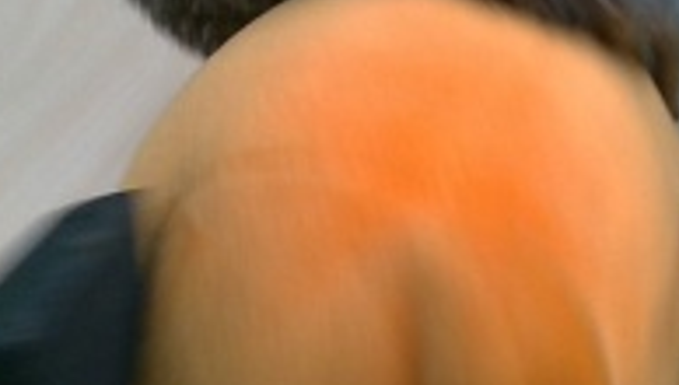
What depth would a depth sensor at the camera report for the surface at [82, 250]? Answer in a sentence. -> The surface at [82, 250] sits 2.8 in from the camera.
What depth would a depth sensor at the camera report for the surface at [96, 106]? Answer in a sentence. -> The surface at [96, 106] sits 10.8 in from the camera.
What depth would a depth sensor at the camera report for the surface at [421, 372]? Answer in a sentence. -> The surface at [421, 372] sits 2.8 in from the camera.
